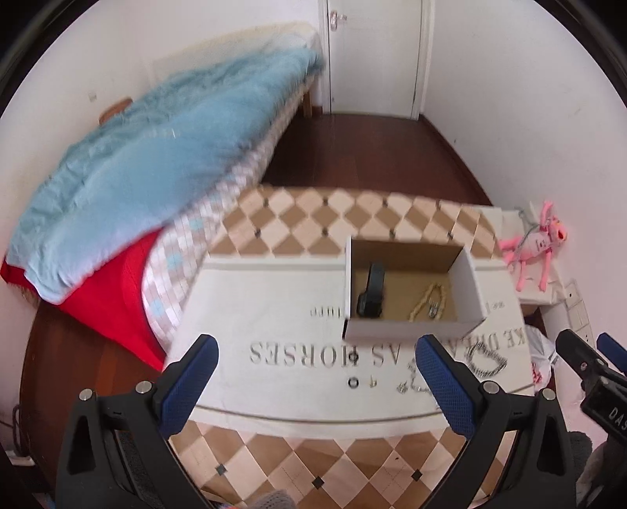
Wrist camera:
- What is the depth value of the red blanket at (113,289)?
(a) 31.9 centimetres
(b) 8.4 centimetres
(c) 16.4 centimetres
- (a)
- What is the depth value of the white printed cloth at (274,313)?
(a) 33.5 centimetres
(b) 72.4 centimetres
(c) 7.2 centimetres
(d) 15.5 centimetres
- (a)
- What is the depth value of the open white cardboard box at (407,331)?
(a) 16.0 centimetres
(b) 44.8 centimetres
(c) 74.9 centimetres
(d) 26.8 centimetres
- (d)
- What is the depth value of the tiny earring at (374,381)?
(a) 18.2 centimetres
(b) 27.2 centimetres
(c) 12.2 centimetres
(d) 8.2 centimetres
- (b)
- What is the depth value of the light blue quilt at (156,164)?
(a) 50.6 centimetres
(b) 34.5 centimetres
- (b)
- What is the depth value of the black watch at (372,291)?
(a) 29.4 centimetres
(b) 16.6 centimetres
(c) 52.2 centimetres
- (a)
